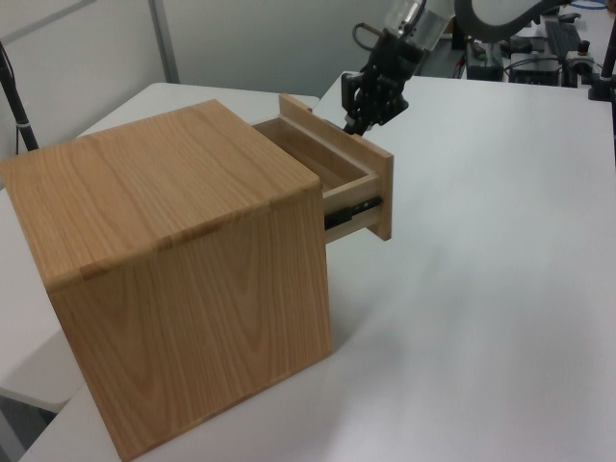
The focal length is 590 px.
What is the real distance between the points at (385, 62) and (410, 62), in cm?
3.7
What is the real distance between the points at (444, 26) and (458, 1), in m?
0.098
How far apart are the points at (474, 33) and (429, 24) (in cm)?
9.6
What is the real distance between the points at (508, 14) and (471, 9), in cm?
4.7
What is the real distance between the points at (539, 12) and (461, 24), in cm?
9.5
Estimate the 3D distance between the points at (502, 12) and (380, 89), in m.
0.228
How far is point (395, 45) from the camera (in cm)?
86.6
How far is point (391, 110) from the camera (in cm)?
95.6
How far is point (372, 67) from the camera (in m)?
0.892
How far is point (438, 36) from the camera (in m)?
0.865
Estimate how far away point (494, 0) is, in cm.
72.6
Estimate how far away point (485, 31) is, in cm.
75.1
